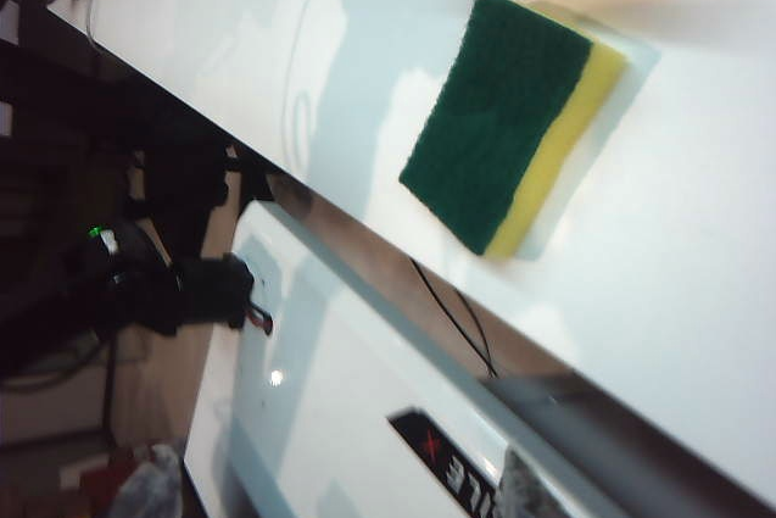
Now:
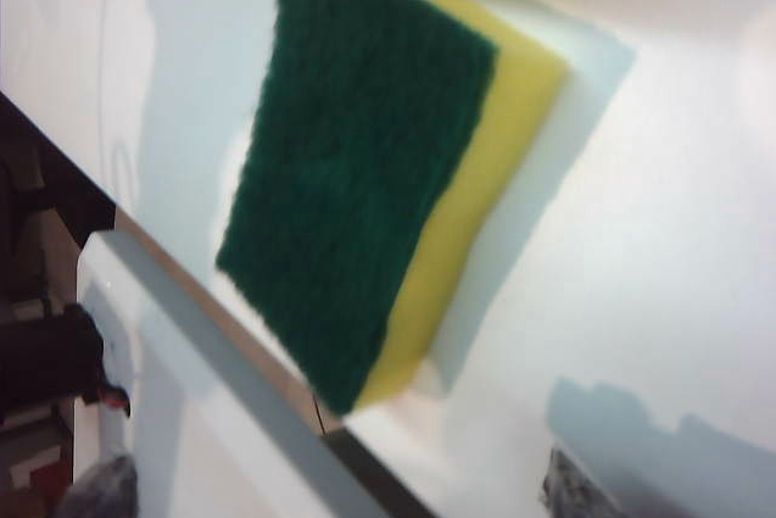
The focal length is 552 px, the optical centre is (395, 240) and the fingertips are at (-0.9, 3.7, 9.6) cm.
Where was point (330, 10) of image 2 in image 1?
[501, 27]
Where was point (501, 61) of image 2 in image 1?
[594, 49]
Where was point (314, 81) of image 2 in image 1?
[485, 65]
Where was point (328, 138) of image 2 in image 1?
[487, 96]
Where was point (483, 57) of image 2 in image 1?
[585, 46]
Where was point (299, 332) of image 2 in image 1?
[455, 211]
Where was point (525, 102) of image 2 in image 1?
[604, 73]
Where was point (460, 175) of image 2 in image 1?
[566, 109]
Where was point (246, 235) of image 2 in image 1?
[423, 160]
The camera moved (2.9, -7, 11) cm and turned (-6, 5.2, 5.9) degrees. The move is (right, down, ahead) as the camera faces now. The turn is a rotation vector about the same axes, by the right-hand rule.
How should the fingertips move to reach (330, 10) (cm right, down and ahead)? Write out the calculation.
In image 1: (501, 27)
Lens distortion: small
With the camera's turn undone = (501, 27) rotated by (6, -5.2, -5.9) degrees = (428, -47)
Disparity in x = 428 − 330 = 98 px
Pixels from centre = 428 − 395 = 33 px
Depth = (focal length × move right − pixels from centre × move ahead) ÷ disparity = (552 × 2.9 − 33 × 11) ÷ 98 = (1600.8 − 363) ÷ 98 = 1237.8 ÷ 98 = 12.6 cm
Right of the camera = (x − centre x) × depth ÷ focal length = (330 − 395) × 12.6 ÷ 552 = -1.5 cm
Down from the camera = (y − centre y) × depth ÷ focal length = (10 − 240) × 12.6 ÷ 552 = -5.2 cm
From the fingertips = (right, down, depth) − fingertips = (-1.5, -5.2, 12.6) − (-0.9, 3.7, 9.6) = (-0.6, -8.9, 3.0) cm
Would closing now pinch that exact spot? no
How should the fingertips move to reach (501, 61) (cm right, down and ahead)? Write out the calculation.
In image 1: (594, 49)
Lens distortion: small
With the camera's turn undone = (594, 49) rotated by (6, -5.2, -5.9) degrees = (523, -30)
Disparity in y = -30 − 61 = -91 px
Pixels from centre = -30 − 240 = -270 px
Depth = (focal length × move down − pixels from centre × move ahead) ÷ disparity = (552 × (-7) − (-270) × 11) ÷ (-91) = (-3864 − (-2970)) ÷ (-91) = -894 ÷ (-91) = 9.8 cm
Right of the camera = (x − centre x) × depth ÷ focal length = (501 − 395) × 9.8 ÷ 552 = 1.9 cm
Down from the camera = (y − centre y) × depth ÷ focal length = (61 − 240) × 9.8 ÷ 552 = -3.2 cm
From the fingertips = (right, down, depth) − fingertips = (1.9, -3.2, 9.8) − (-0.9, 3.7, 9.6) = (2.8, -6.9, 0.2) cm
Would closing now pinch that exact spot? no
